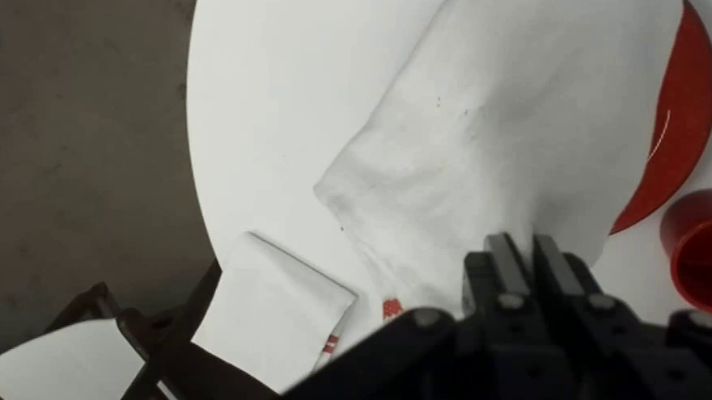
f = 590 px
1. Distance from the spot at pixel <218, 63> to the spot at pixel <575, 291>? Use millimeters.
545mm.
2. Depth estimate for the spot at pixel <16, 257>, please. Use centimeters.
181.7cm.
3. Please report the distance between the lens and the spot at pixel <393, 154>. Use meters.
0.203m.
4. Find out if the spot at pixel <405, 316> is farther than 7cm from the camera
Yes.
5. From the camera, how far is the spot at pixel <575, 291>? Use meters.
0.133m.
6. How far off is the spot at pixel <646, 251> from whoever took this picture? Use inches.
21.8in.
